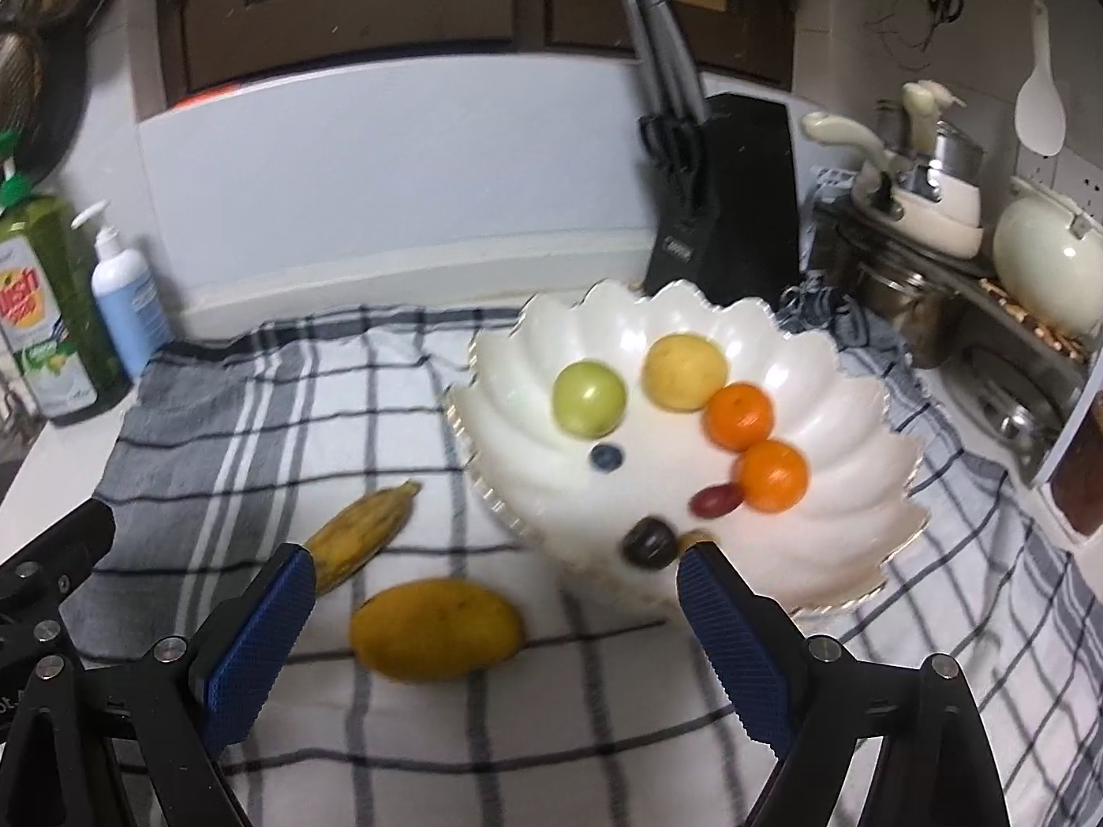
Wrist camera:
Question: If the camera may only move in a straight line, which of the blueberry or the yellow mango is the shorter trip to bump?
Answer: the yellow mango

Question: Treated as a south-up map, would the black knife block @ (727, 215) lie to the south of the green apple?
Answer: yes

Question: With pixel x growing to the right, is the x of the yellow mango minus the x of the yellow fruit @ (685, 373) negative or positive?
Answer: negative

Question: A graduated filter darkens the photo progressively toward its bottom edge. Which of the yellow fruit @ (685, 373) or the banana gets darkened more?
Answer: the banana

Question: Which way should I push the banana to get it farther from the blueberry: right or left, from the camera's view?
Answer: left

